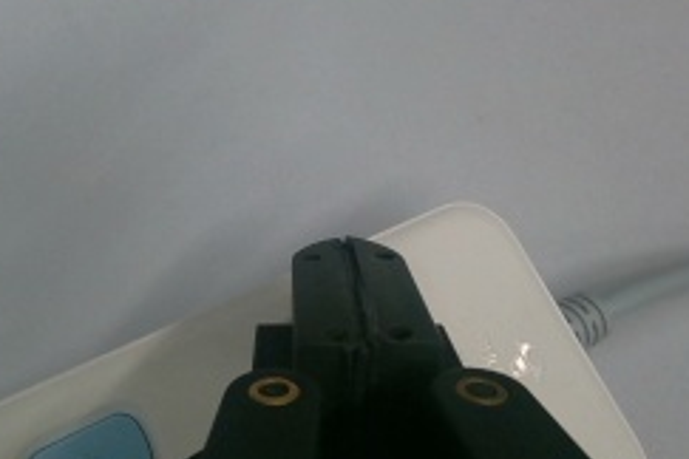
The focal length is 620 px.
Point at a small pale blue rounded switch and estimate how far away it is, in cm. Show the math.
Position in the image: (109, 446)
Endpoints: (41, 449), (148, 449)
Span in pixels = 148 − 41 = 107 px
Real span ≈ 1.7 cm
Depth = focal length × real span ÷ span in pixels = 620 × 1.7 ÷ 107 = 9.9 cm
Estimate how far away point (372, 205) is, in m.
0.157
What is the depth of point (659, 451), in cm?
15.2
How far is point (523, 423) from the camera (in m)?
0.066
